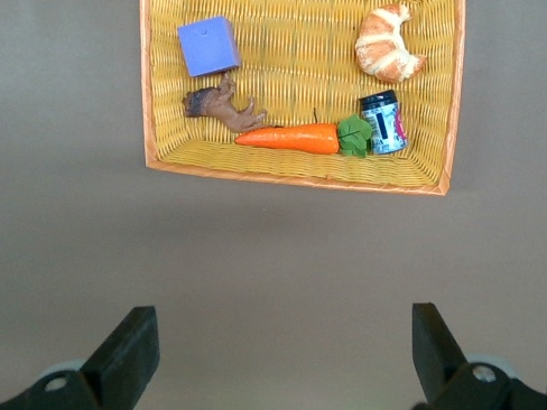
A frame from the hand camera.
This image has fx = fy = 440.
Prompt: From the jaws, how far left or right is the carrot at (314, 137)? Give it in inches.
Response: Roughly 0.5 in right.

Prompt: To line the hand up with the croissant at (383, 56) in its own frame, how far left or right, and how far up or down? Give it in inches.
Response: Shift 4.0 in right and 5.4 in up.

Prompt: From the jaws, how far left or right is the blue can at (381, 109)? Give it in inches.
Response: Roughly 3.9 in right.

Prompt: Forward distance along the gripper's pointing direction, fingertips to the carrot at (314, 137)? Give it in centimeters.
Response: The carrot at (314, 137): 42.7 cm.

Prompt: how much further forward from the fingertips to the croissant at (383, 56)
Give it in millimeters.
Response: Around 404 mm to go.

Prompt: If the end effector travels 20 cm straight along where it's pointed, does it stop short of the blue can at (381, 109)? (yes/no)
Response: Yes

